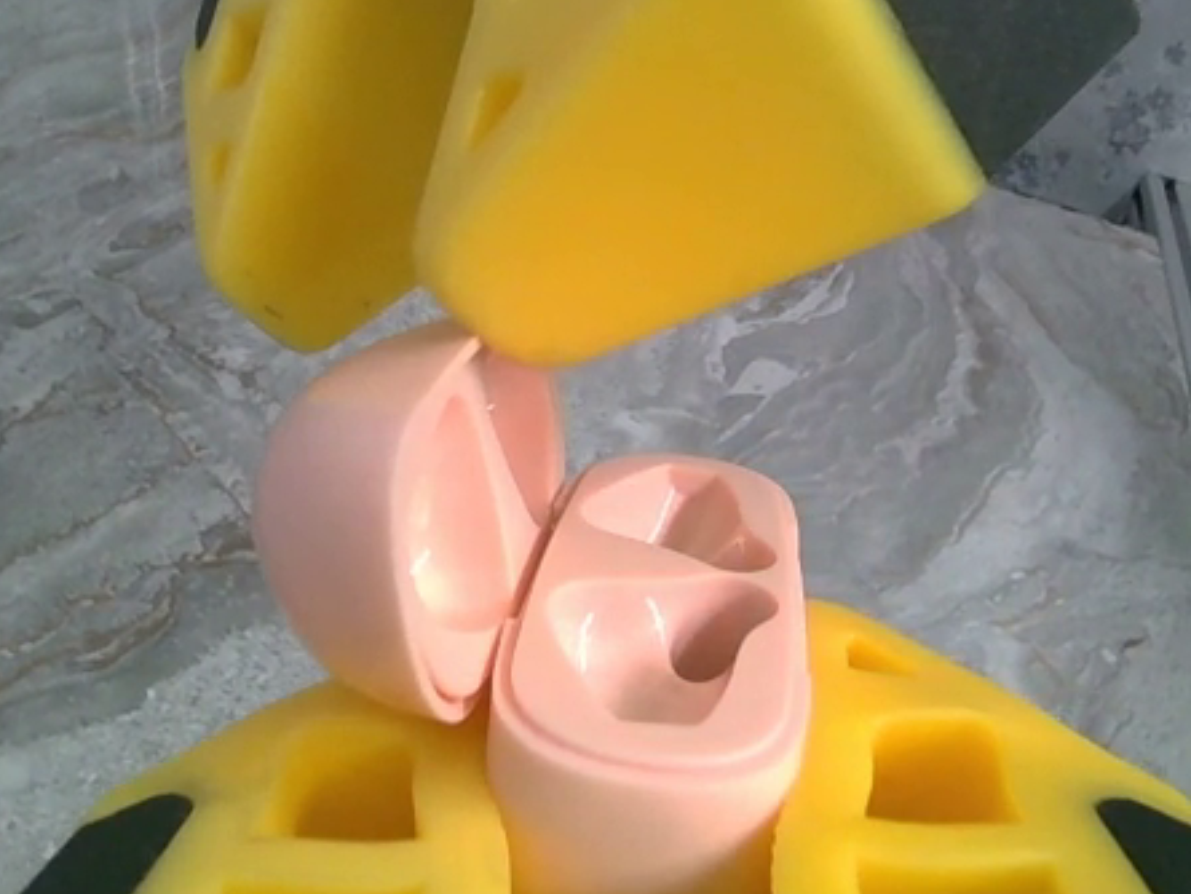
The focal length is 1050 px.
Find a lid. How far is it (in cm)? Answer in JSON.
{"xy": [413, 472], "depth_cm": 6.3}
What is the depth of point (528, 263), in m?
0.075
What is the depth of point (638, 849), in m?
0.059
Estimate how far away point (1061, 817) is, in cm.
6.0
